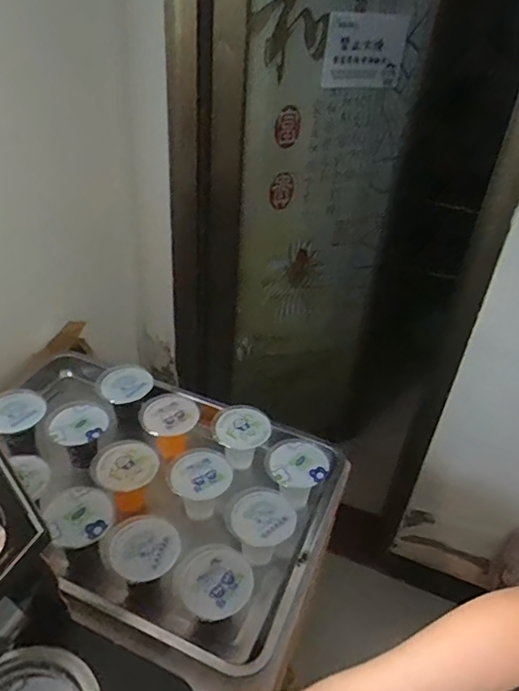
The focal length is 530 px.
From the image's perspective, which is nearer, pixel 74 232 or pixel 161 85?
pixel 161 85

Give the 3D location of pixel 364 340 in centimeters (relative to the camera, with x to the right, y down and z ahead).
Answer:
(34.0, -1.7, 173.6)

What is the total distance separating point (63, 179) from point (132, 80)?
1.014 ft

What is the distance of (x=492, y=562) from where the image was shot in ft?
4.933

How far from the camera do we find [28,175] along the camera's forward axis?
4.153 ft

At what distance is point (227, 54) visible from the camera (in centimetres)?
106.8

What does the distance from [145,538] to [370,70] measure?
1038 millimetres

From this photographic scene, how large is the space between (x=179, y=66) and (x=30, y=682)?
103.6 cm

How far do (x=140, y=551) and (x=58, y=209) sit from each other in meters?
0.954

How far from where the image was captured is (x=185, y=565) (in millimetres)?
645

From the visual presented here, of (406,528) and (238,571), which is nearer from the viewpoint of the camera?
(238,571)

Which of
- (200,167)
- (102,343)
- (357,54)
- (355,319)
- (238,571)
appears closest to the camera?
(238,571)

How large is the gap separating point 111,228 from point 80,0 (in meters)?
0.487

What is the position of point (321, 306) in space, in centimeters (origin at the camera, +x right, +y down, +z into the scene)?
(18.8, -11.7, 161.6)

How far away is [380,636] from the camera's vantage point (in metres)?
1.601

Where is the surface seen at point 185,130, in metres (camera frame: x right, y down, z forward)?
(-0.161, -0.470, 1.166)

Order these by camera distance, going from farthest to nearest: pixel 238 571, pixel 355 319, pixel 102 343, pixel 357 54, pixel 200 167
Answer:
pixel 355 319 → pixel 102 343 → pixel 200 167 → pixel 357 54 → pixel 238 571

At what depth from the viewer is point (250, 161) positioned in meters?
1.339

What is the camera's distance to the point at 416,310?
163.0 cm

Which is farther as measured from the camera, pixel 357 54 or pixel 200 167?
pixel 200 167

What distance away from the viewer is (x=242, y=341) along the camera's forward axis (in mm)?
1609

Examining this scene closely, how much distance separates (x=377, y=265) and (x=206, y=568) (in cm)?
106.0

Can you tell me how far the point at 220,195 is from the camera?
4.387ft
